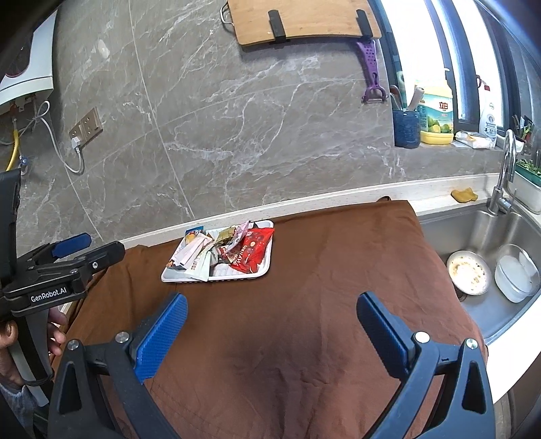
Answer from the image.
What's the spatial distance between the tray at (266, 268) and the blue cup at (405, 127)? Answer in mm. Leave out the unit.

500

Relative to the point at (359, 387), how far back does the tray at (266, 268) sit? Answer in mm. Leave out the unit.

203

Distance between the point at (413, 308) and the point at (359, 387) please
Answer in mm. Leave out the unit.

158

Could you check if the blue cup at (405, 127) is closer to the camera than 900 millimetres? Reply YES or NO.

YES

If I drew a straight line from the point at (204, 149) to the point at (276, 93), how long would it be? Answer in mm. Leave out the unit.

218

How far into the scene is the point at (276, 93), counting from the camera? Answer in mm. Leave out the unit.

390

